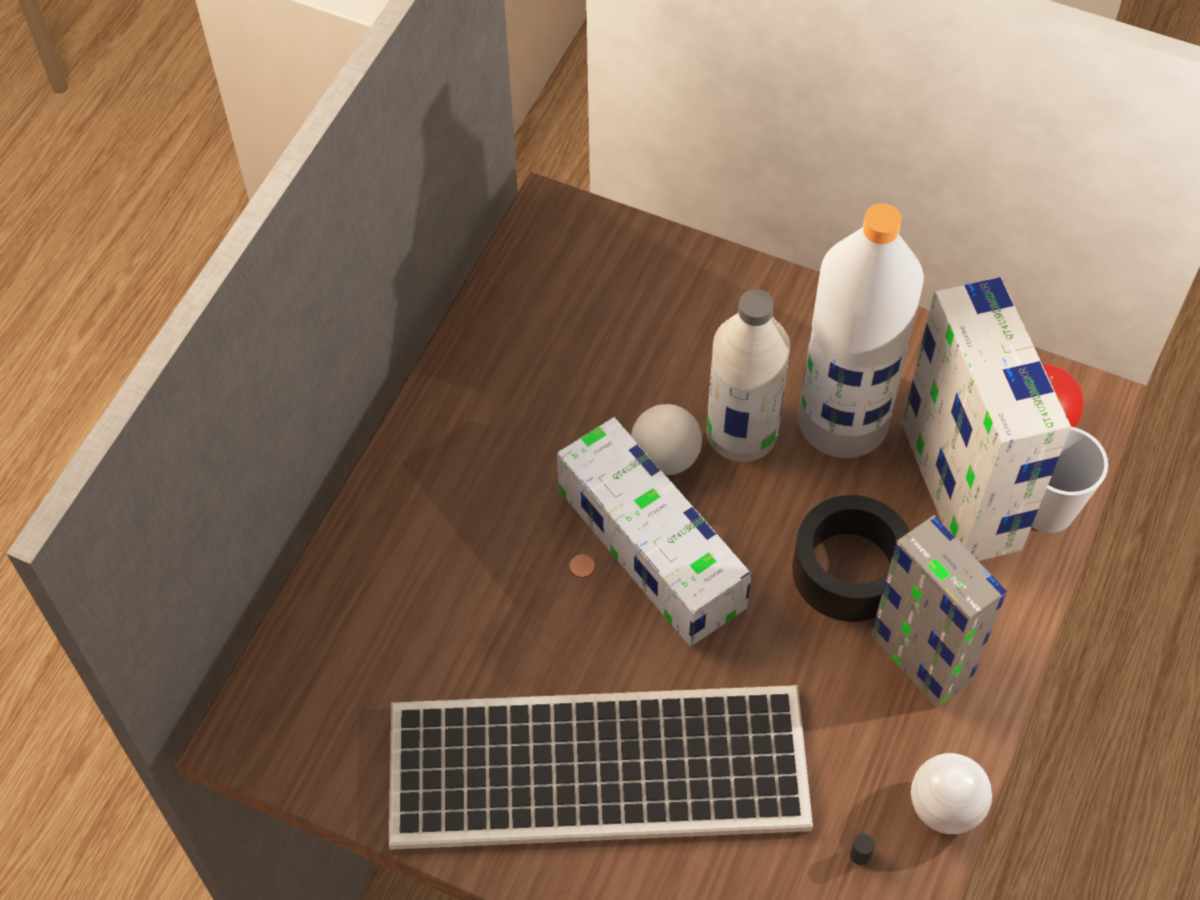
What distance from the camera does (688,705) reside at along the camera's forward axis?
1623 millimetres

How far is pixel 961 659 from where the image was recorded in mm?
1566

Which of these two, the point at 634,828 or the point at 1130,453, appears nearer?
the point at 634,828

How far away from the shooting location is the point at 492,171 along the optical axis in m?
1.92

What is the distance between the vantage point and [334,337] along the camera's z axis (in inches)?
65.87

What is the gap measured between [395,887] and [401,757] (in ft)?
3.01

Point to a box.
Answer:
(983, 418)

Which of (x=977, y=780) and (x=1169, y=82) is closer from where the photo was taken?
(x=977, y=780)

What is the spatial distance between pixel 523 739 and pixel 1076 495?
533mm

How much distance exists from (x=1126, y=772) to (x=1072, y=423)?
0.96 m

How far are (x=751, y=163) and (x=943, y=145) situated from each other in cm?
24.0

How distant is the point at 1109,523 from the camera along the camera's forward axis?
273.3cm

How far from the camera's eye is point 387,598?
66.86 inches

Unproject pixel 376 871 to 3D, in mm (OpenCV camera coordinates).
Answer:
(-297, 560, 2469)

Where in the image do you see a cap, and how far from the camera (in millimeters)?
(862,849), 1543 millimeters

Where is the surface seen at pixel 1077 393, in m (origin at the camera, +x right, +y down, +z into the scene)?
(0.446, -0.053, 1.736)

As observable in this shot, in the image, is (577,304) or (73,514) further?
(577,304)

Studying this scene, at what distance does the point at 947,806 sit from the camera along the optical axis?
60.26 inches

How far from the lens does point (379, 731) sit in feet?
5.35
